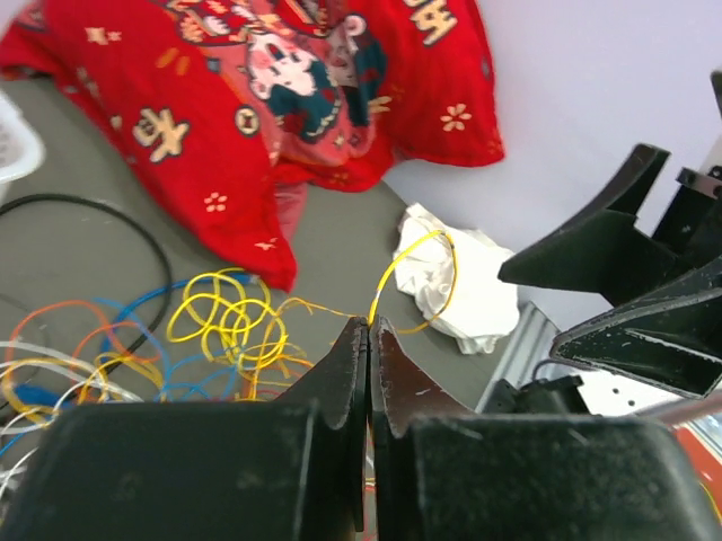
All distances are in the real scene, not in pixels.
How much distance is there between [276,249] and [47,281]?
0.780ft

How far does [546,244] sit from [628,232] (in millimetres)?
54

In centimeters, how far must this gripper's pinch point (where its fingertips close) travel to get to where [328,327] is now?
42.0

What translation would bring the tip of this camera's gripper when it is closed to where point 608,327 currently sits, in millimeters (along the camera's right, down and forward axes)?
(116, 8, 61)

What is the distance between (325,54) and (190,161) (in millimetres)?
270

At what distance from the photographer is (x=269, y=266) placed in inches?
20.74

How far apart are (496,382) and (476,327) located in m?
0.093

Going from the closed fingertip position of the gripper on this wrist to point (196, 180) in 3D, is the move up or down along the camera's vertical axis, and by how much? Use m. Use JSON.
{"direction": "up", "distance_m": 0.121}

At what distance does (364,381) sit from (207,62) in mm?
520

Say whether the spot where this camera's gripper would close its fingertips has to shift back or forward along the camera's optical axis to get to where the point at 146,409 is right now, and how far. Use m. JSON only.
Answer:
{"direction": "back", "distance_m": 0.115}

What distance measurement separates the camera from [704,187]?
24.2cm

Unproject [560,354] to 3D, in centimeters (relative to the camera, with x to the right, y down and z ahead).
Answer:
(9.6, 4.2, 21.9)

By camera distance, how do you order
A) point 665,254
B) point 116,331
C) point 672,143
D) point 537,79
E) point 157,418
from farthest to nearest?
1. point 537,79
2. point 672,143
3. point 116,331
4. point 665,254
5. point 157,418

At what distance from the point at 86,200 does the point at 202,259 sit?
0.139 meters

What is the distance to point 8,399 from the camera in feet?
1.144

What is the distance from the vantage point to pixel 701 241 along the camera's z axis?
0.770ft

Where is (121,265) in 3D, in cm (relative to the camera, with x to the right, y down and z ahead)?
(-26.4, -0.6, 47.1)

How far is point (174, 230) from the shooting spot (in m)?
0.526

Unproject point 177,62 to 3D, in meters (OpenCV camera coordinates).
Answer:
(-0.213, -0.236, 0.492)

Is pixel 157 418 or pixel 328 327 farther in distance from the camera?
pixel 328 327

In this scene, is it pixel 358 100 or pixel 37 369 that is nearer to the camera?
pixel 37 369

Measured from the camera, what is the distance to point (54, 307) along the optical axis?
16.28 inches

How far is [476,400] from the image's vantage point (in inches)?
24.44

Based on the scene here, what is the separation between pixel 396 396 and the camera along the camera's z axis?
0.081 m

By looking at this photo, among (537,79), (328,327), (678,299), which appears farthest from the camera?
(537,79)

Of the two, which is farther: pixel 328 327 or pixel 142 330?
pixel 328 327

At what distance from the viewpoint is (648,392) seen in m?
0.471
